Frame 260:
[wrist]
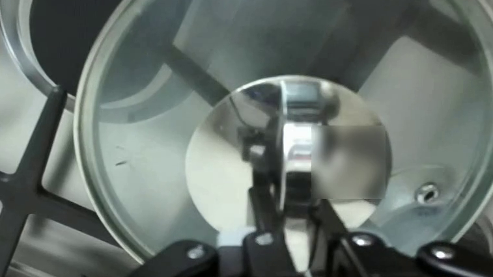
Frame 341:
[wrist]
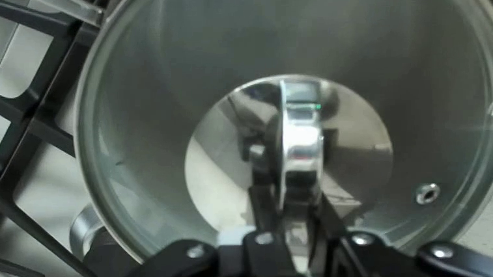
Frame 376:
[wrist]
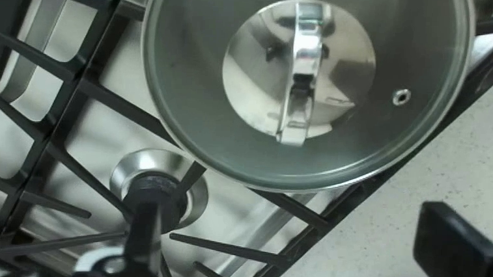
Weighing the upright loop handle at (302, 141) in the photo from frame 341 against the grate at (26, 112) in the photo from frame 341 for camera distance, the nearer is the upright loop handle.
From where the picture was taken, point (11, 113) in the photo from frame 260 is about 10 inches away.
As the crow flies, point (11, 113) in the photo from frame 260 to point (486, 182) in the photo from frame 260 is 9 inches.
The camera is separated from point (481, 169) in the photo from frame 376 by 19 inches.
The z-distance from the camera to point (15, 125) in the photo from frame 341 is 13 inches.
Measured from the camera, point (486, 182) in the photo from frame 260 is 8 inches away.
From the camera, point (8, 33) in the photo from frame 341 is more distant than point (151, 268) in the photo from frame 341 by 9 inches.
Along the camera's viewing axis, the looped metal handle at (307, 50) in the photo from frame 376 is 11 inches out.
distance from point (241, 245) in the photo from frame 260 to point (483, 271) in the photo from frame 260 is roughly 2 inches
